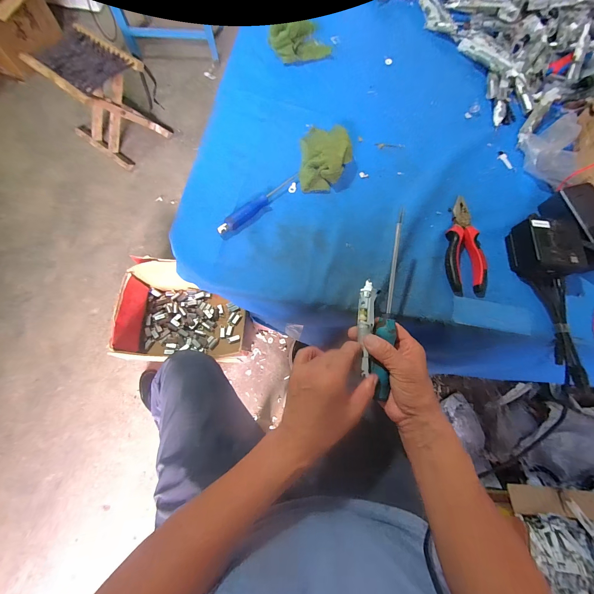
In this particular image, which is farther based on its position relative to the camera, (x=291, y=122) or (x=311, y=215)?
(x=291, y=122)

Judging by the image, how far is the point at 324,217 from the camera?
1.436 feet

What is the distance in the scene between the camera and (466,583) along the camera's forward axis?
0.264m

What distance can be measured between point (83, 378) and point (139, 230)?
57.3 cm

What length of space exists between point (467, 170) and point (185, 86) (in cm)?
156.7

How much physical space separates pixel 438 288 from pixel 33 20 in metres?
2.061

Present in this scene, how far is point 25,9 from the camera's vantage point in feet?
4.032

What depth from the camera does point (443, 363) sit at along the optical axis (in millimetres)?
573

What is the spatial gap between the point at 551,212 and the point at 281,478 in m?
0.554

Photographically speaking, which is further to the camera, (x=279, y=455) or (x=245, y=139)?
(x=245, y=139)

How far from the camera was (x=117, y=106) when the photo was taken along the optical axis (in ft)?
3.539

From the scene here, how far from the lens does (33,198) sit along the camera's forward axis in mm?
1125

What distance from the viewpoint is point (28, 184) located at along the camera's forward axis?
111.3 centimetres

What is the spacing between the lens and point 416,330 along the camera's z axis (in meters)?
0.556

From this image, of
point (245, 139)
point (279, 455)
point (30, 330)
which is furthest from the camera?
point (30, 330)

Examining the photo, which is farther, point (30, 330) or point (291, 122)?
point (30, 330)

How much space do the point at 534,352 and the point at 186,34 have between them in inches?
81.62

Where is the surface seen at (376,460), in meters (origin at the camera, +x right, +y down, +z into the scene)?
(0.120, 0.249, 0.421)

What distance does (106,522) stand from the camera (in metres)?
0.796

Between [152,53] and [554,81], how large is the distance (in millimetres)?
1696

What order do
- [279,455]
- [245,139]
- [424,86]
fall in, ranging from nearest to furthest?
1. [279,455]
2. [245,139]
3. [424,86]

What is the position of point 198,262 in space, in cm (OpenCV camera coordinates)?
(-14.4, -5.1, 40.4)

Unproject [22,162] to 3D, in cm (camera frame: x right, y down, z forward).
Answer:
(-114.3, -56.0, 115.2)
